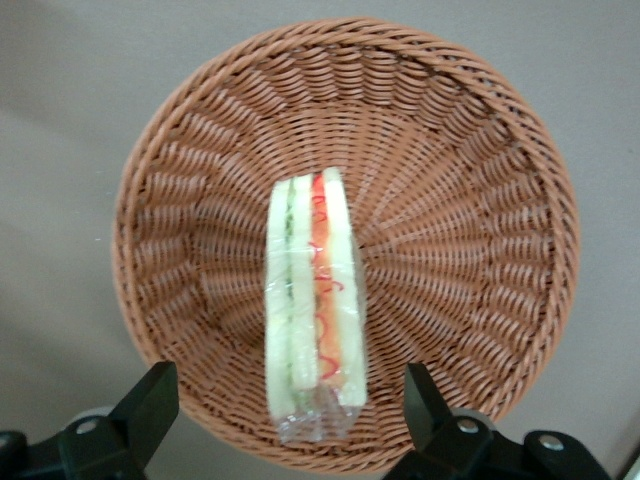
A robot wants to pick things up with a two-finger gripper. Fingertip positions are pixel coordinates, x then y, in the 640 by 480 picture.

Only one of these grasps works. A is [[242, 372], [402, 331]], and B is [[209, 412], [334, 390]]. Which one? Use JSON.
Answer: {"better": "A", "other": "finger_hits_object"}

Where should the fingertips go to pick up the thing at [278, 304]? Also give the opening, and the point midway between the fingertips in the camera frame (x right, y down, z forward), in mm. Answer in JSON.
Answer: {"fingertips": [[253, 356], [385, 342]], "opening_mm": 72, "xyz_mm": [-2, 56, 207]}

